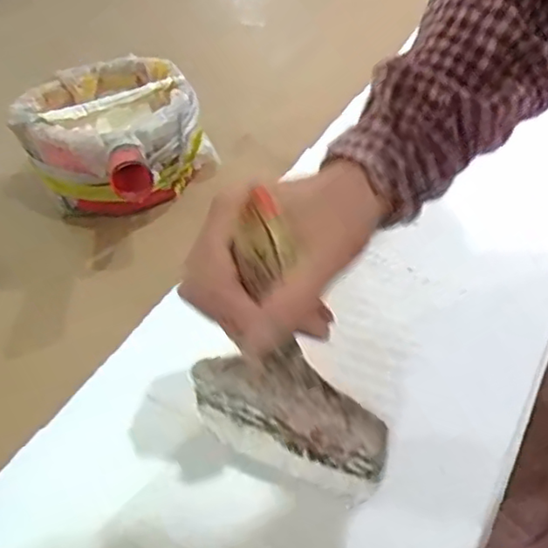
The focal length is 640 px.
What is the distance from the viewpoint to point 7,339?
22.87 inches

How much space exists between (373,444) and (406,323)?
0.181 meters

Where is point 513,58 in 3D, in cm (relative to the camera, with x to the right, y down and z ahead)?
(13.4, -12.0, 35.2)

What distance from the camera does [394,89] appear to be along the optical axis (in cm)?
33.7

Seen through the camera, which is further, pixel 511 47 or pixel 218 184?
pixel 218 184

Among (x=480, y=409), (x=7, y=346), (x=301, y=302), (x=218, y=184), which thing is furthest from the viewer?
(x=218, y=184)

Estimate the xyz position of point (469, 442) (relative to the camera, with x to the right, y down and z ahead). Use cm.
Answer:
(12.6, 10.9, 41.6)

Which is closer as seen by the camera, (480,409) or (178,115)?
(480,409)

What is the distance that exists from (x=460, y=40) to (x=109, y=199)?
0.440m

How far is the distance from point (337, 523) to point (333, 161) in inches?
8.41

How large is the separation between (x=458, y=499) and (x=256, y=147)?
20.77 inches

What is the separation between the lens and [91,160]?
0.640m

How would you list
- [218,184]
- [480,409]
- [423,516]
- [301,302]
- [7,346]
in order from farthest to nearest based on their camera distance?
[218,184] → [7,346] → [480,409] → [423,516] → [301,302]

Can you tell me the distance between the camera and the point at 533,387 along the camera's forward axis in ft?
1.483

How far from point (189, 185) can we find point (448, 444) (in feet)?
1.442

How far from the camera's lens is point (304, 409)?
35.2 cm

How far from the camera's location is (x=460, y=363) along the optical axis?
1.561 ft

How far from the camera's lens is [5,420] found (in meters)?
0.614

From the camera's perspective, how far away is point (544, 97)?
0.369 metres

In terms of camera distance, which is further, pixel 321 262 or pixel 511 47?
pixel 511 47

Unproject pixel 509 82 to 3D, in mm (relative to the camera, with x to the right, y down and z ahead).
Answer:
(133, -109, 358)

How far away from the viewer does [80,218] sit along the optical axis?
710mm

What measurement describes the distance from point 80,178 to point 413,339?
390 mm
